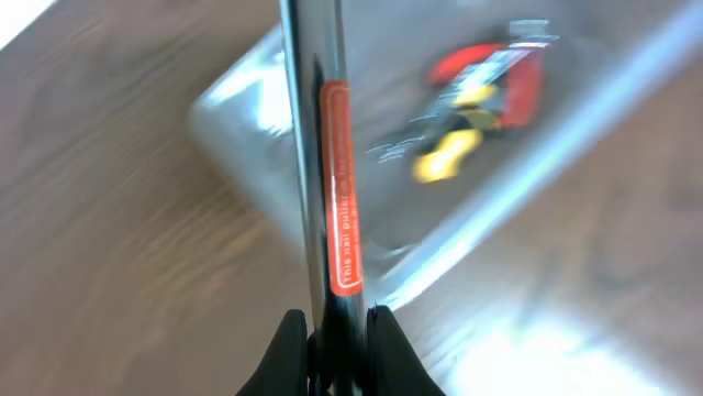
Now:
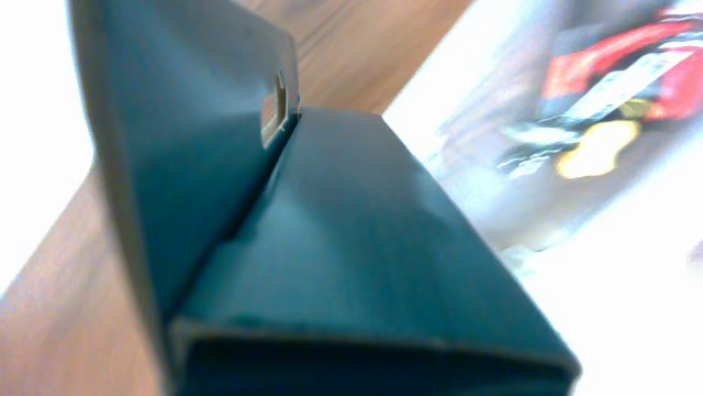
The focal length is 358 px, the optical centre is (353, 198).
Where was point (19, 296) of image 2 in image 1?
out of view
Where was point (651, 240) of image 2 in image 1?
[495, 244]
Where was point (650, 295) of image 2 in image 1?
[494, 298]
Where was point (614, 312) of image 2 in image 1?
[463, 318]
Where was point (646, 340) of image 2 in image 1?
[491, 344]
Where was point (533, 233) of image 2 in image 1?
[389, 238]
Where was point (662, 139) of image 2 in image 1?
[506, 146]
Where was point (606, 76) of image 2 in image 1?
[456, 87]
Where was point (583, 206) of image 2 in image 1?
[436, 210]
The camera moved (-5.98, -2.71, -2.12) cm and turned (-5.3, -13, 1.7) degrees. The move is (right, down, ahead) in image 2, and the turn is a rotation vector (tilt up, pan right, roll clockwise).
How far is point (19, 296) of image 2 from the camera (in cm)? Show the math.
In image 1: out of view, so can't triangulate
Estimated depth: about 50.9 cm
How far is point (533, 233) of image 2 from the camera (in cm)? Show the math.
In image 1: (389, 238)
Lens distortion: small
Without the rotation = (389, 238) rotated by (5.3, 13, -1.7) degrees = (475, 203)
Shift in x = 475 - 533 = -58 px
Pixels from centre = 475 - 353 = 122 px
Depth = (focal length * move right - pixels from centre * move ahead) / shift = (358 * (-5.98) - 122 * (-2.12)) / (-58) = (-2140.84 - (-258.64)) / (-58) = -1882.2 / (-58) = 32.5 cm
